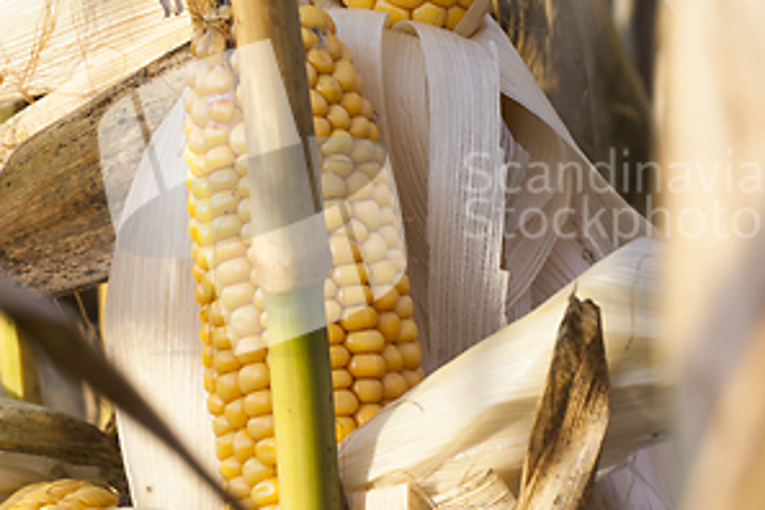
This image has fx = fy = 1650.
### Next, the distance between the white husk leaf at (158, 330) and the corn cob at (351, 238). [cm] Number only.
6.2

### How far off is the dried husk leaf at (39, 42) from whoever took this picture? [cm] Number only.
43.8

